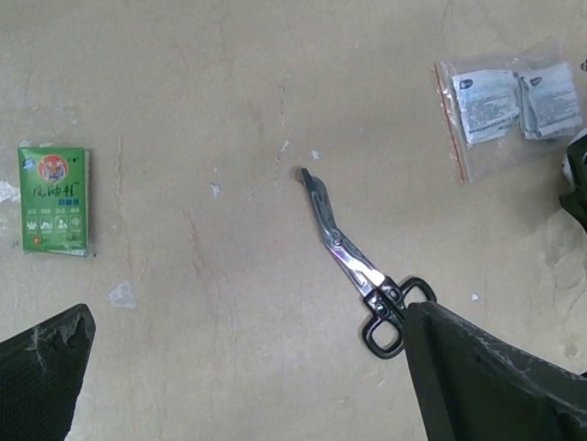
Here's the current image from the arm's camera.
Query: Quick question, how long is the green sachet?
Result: 5.6 cm
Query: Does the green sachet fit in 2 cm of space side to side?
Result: No
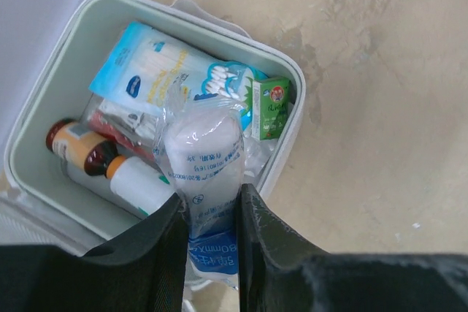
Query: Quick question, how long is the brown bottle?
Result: 7.8 cm
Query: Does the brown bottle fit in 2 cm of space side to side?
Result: No
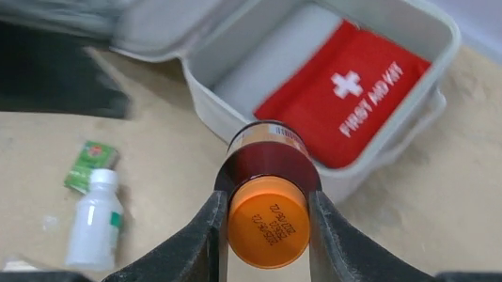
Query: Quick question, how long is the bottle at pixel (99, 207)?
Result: 10.2 cm
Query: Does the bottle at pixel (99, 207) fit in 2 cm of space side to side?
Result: No
